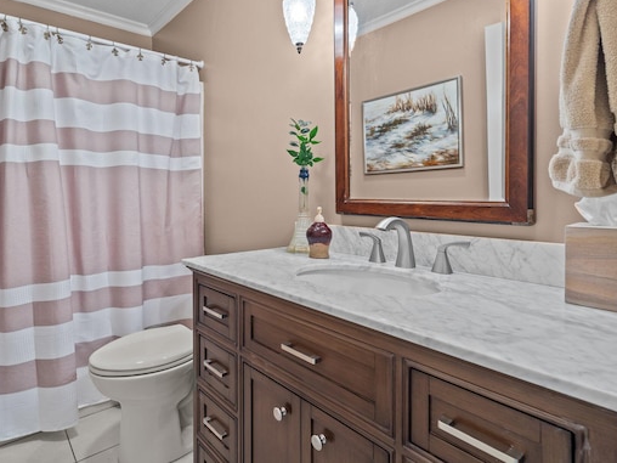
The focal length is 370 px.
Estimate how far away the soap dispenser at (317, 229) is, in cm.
136.7
